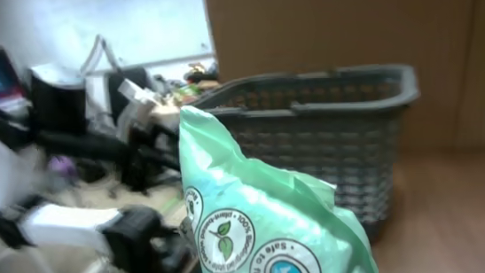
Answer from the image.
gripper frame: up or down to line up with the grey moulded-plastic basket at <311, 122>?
down

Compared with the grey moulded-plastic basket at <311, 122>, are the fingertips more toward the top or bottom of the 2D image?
bottom

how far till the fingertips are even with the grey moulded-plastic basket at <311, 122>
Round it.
36 centimetres

